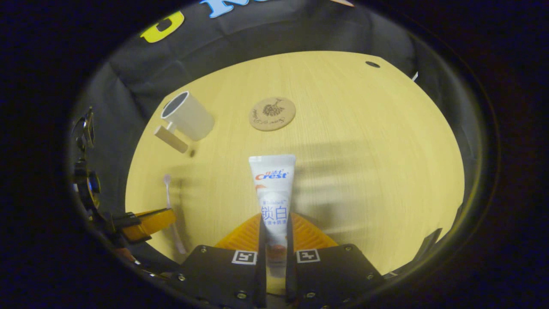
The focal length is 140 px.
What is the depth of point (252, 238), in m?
0.09
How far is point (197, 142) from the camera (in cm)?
27.2
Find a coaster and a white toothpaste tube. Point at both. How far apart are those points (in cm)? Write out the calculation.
Coaster: pixel (273, 112), depth ≈ 25.5 cm
White toothpaste tube: pixel (271, 166), depth ≈ 12.6 cm
Difference across the image ≈ 11.1 cm
Depth difference = 25.5 − 12.6 = 12.9 cm
Total distance = √(difference across the image² + depth difference²) = √(11.1² + 12.9²) = 17.0 cm
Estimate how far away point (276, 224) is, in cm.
12.2
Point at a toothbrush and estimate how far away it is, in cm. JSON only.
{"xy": [178, 241], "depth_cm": 17.5}
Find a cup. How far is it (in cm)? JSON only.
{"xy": [187, 117], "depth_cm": 20.8}
